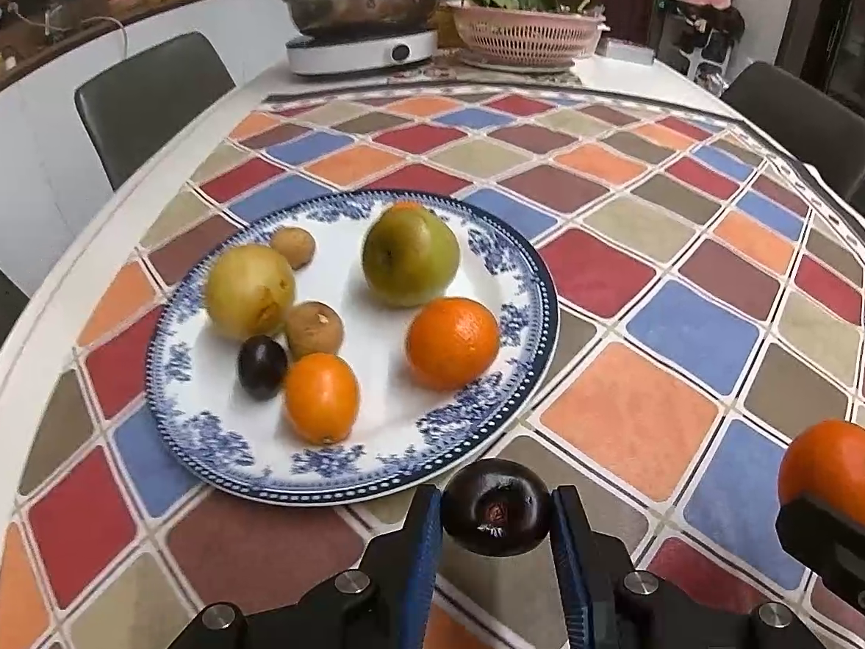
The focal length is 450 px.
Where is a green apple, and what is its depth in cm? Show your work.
Position in the image: (408, 251)
Opposite edges: (373, 292), (443, 222)
Size in pixels = sqrt((443 - 373)^2 + (292 - 222)^2) = 99 px
Real size ≈ 4.8 cm
Depth = focal length * real size / size in pixels = 450 * 4.8 / 99 = 21.8 cm
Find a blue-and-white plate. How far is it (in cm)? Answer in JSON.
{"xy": [408, 434], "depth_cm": 17.4}
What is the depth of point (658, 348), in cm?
22.5
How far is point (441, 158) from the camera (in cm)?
34.6
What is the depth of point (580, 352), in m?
0.22
